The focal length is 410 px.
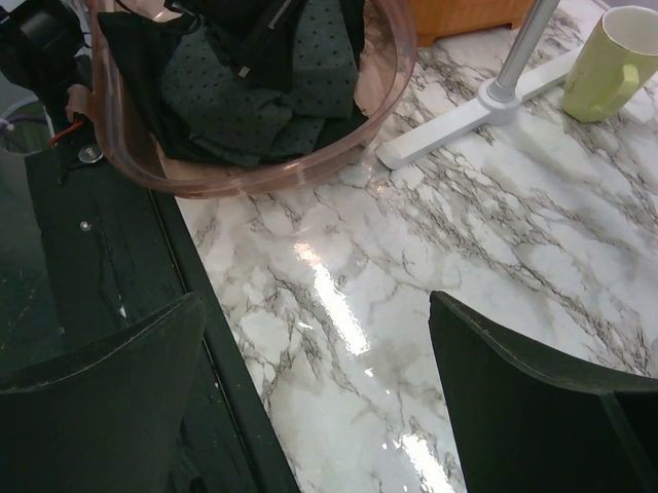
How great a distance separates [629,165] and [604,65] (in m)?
0.130

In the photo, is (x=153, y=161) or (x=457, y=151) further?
(x=457, y=151)

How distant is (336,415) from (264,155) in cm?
27.9

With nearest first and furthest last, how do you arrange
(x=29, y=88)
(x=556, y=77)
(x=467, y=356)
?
(x=467, y=356)
(x=29, y=88)
(x=556, y=77)

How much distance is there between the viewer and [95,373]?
0.081m

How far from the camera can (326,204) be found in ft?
1.527

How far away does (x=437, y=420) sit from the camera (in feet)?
1.191

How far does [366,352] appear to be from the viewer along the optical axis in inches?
15.38

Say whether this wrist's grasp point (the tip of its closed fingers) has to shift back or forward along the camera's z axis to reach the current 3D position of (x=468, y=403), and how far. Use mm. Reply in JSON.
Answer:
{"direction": "back", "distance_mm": 43}

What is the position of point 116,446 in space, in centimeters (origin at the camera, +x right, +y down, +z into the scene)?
(-4.7, 4.4, 8.8)

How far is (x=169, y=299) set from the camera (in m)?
0.415

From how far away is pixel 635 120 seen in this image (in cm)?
52.4

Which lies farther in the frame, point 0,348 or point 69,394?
point 0,348

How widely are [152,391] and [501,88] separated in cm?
51.5

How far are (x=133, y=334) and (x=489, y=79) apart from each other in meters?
0.541

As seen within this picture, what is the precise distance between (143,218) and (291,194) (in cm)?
17.1

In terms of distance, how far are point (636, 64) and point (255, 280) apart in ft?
1.526

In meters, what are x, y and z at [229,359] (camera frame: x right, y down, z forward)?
(-0.098, 0.107, 0.388)

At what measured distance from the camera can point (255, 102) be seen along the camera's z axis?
405 mm

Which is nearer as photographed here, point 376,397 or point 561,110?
point 376,397

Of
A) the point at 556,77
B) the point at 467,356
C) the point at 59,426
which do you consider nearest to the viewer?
the point at 59,426

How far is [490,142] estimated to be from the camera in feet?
1.662

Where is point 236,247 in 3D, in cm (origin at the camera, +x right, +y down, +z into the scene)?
(-10.4, -0.2, 44.2)

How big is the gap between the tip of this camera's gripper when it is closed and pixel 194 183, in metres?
0.253

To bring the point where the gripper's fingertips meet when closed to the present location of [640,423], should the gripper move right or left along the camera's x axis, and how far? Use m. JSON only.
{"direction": "right", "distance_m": 0.044}

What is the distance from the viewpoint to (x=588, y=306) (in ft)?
1.347

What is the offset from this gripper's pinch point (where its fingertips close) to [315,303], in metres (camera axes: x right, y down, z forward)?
(-0.011, 0.036, 0.264)
